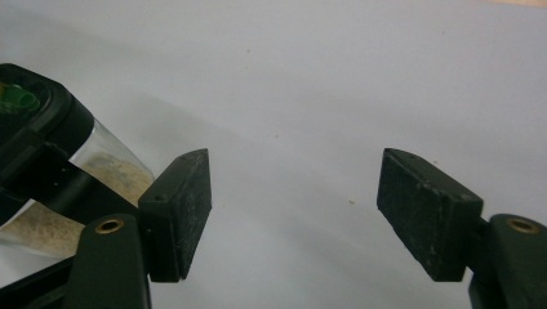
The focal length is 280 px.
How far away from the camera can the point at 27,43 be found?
340 mm

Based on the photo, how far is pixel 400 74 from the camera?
209 mm

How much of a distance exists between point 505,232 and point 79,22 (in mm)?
447

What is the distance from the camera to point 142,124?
0.23 meters

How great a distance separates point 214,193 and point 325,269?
8.2 cm

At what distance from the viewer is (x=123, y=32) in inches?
12.37

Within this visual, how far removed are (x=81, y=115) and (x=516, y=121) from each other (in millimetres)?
242

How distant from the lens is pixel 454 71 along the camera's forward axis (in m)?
0.20

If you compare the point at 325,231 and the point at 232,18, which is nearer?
the point at 325,231

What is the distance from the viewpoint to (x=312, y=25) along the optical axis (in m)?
0.26

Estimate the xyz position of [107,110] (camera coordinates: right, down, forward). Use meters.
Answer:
(-0.146, -0.039, 0.247)

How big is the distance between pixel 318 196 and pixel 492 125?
11.7cm

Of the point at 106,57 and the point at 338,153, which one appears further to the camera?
the point at 106,57

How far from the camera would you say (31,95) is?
12.4 centimetres

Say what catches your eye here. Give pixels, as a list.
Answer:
- container [123,175]

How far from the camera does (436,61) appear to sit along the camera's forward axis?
0.687ft

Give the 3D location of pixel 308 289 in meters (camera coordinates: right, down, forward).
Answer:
(0.018, 0.069, 0.142)

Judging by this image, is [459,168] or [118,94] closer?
[459,168]
